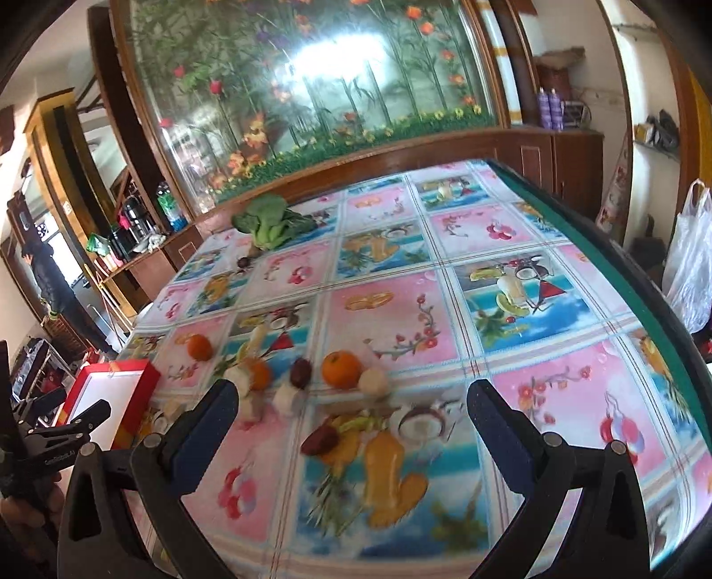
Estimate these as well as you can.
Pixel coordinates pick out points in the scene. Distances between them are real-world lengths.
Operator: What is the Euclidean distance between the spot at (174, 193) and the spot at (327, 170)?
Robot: Estimated: 90.8 cm.
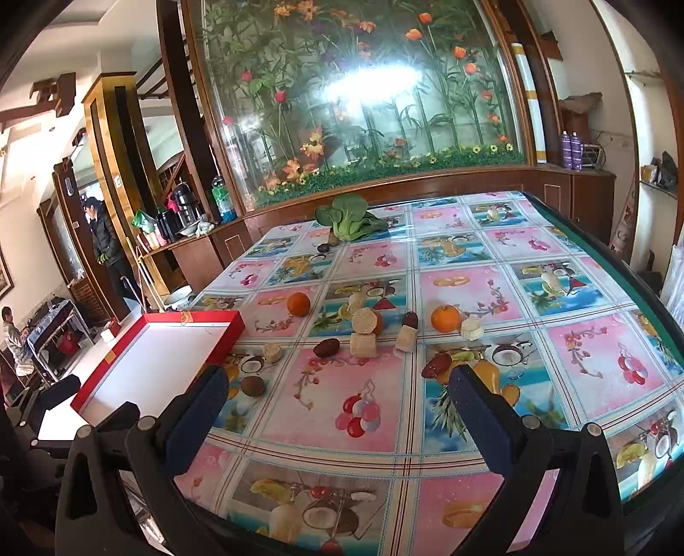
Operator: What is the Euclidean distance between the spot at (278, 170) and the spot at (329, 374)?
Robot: Estimated: 145.6 cm.
